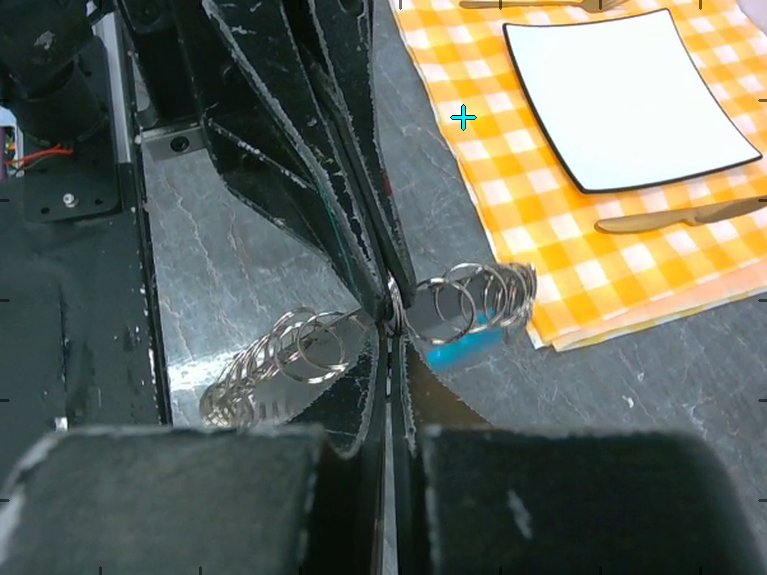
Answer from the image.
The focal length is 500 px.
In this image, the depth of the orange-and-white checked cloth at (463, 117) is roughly 19.5 in.
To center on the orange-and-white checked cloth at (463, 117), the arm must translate right.
